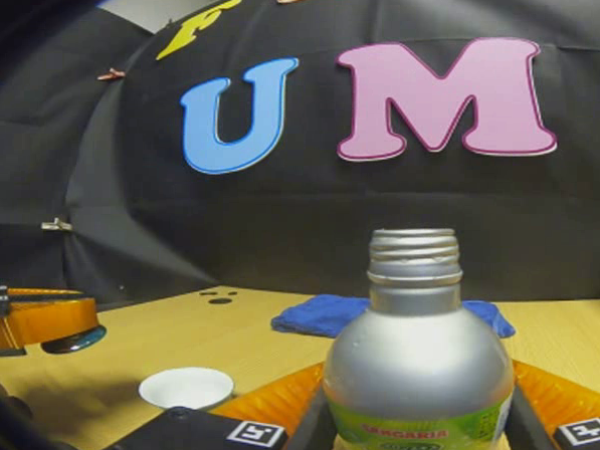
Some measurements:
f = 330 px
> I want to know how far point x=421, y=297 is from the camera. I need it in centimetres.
Looks like 8.9 centimetres.
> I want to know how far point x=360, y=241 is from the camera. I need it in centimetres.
Looks like 57.3 centimetres.
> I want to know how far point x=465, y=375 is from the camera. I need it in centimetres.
Looks like 7.4 centimetres.
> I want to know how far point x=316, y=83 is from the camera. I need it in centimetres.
Looks like 55.5 centimetres.
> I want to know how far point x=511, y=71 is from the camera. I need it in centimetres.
Looks like 38.4 centimetres.
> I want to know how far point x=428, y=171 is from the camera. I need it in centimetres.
Looks like 48.4 centimetres.
